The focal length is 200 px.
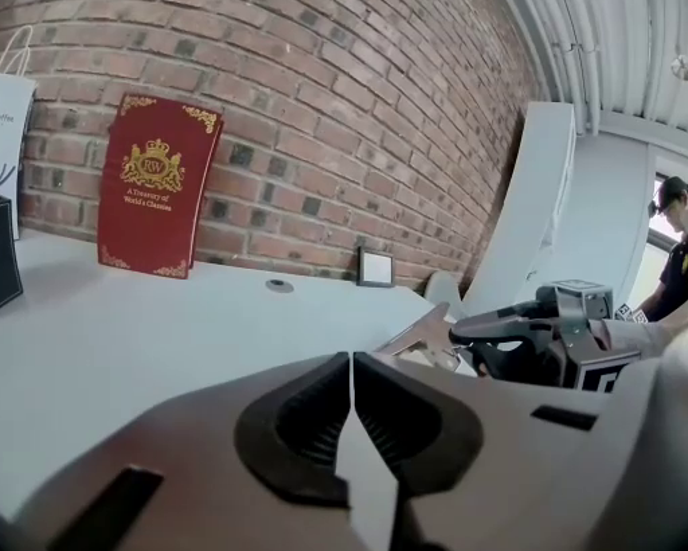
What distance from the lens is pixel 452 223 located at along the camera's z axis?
76.0cm

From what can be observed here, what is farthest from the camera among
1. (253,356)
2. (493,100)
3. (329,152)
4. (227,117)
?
(493,100)

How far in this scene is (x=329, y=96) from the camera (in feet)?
1.135

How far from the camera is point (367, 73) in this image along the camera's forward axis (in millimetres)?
350

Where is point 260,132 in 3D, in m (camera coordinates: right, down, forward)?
(-0.167, -0.278, 0.325)

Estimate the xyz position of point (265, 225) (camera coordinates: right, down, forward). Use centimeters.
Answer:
(-17.3, -10.9, 41.9)

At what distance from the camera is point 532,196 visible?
0.708 m

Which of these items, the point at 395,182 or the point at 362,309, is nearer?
the point at 362,309

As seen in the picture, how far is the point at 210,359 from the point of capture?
19.4 cm

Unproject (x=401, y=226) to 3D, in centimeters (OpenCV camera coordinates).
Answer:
(18.3, -15.6, 62.1)

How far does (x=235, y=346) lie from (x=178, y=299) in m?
0.123

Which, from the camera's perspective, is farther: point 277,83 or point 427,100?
point 427,100

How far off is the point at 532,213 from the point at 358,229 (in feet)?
2.883

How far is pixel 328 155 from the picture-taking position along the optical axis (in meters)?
0.412

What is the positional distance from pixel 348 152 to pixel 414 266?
48.4cm

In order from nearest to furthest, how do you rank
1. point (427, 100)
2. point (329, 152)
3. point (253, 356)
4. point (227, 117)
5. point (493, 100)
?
point (253, 356) → point (227, 117) → point (329, 152) → point (427, 100) → point (493, 100)

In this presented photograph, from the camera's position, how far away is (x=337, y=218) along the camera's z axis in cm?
49.8

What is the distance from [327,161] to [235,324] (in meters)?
0.380

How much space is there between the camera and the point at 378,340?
345 mm

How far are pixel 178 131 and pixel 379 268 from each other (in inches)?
22.04

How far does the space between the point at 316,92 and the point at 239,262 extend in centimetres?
41.2

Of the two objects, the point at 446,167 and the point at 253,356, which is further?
the point at 446,167

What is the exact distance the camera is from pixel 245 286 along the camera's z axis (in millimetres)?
354
